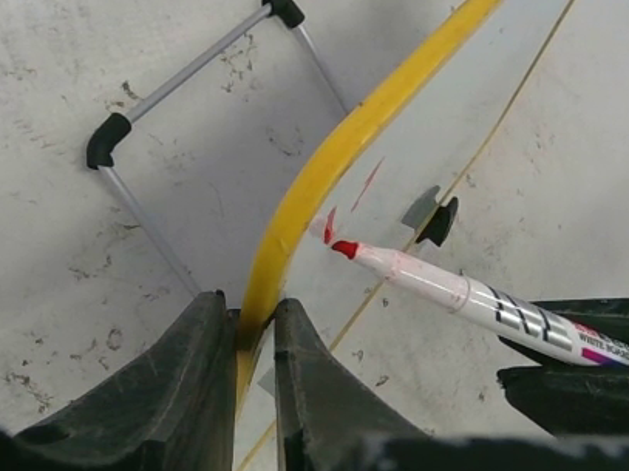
Prompt: quick check: point (147, 118) or point (618, 235) closer to cam? Reply in plain English.
Response: Point (147, 118) is nearer the lens.

Prompt: Please give distance of point (76, 388) from point (538, 135). Give it in centimeters. Roughly is fine. Reply in plain English.
Response: They're about 41 cm apart.

Prompt: Point (147, 118) is how far from point (501, 132)? Give it in centimeters. Roughly is fine. Reply in plain English.
Response: Somewhere around 29 cm.

Prompt: What's the straight distance from point (618, 235) over to point (555, 145)? Give it in centimeters. Roughly is fine. Reply in plain English.
Response: My estimate is 12 cm.

Prompt: Camera-wise, point (87, 85) or point (555, 145), which is closer? Reply in plain English.
Response: It looks like point (87, 85) is nearer.

Prompt: how much further back is point (501, 132) compared to point (76, 388)
Give it in centimeters. Roughly is fine. Reply in plain English.
Response: Looks like 23 cm.

Prompt: Estimate how far from the lens point (538, 135) is. Give it in centimeters. Roughly is fine. Reply in plain English.
Response: Looks like 53 cm.

